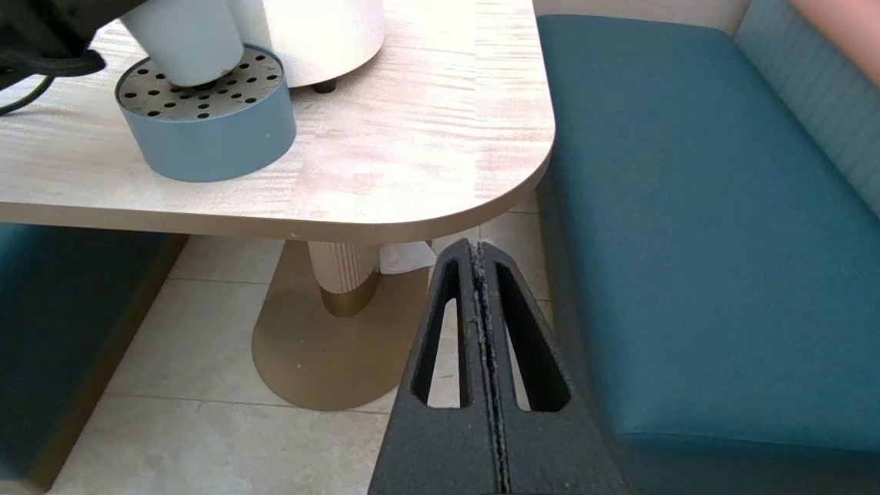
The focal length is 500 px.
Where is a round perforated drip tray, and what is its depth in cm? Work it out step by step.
Pixel: (169, 103)
Edge pixels: (118, 96), (282, 78)
Apparent size = sqrt((282 - 118)**2 + (96 - 78)**2) = 165 px
Physical size ~ 11.6 cm
Depth = focal length * physical size / apparent size = 500 * 11.6 / 165 = 35.2 cm
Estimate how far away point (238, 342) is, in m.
1.12
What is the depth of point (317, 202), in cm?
35.1
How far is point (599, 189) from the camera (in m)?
0.84
